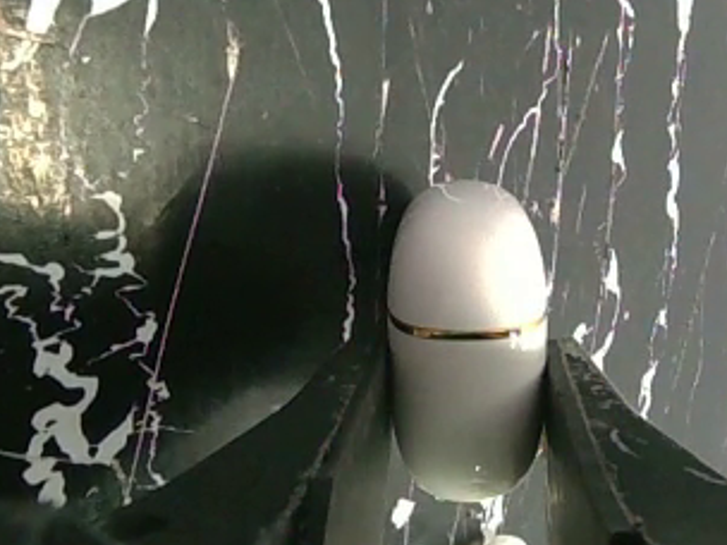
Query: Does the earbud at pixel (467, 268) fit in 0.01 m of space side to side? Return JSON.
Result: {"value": false}
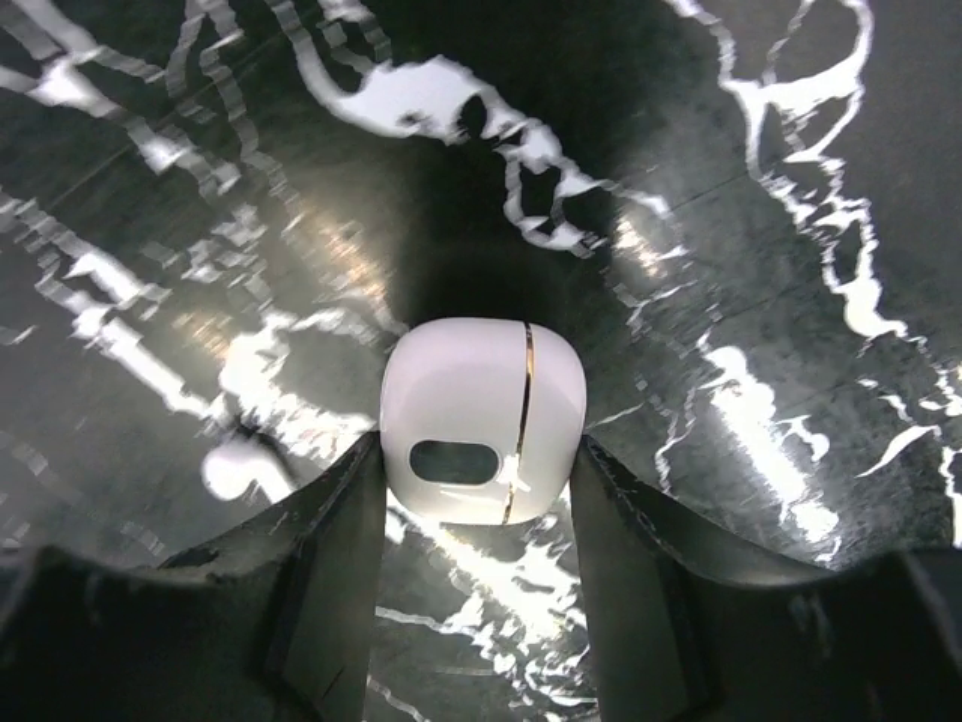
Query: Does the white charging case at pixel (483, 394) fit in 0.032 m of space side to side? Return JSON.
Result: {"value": false}
